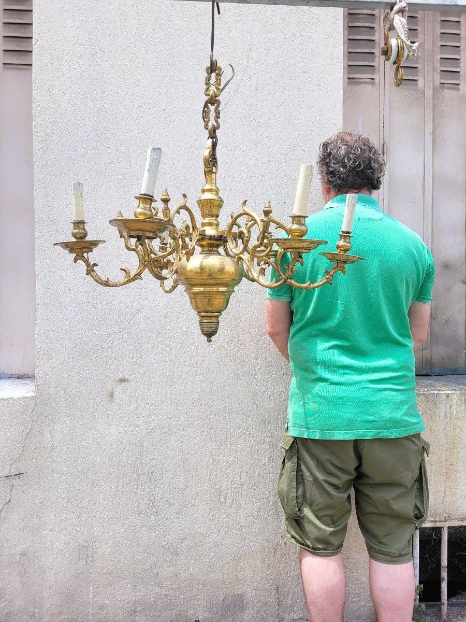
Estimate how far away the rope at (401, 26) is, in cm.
113.6
